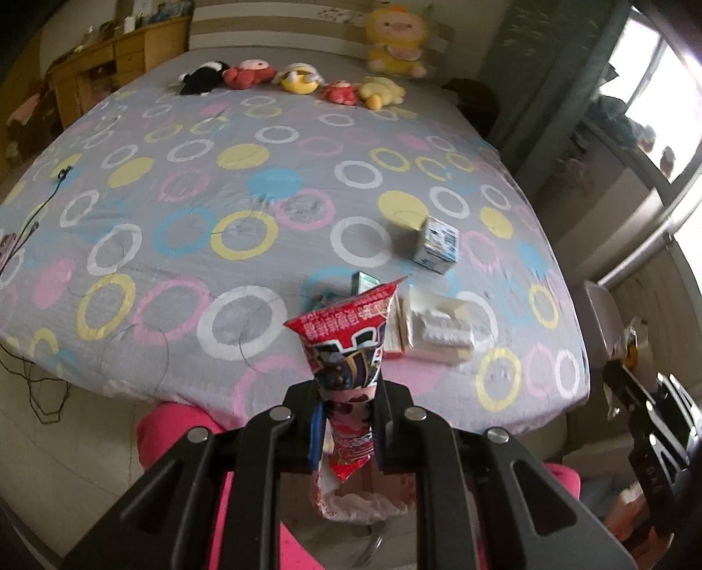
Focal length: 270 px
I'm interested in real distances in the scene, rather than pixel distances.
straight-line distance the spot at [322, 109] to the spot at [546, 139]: 928 mm.
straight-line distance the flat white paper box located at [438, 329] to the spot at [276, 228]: 283 mm.
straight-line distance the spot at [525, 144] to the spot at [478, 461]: 1358 mm.
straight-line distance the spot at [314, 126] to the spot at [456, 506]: 763 mm.
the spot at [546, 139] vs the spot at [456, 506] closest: The spot at [456, 506].
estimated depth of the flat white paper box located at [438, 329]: 329 mm.
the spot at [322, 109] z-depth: 689 mm.
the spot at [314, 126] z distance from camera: 613 mm.
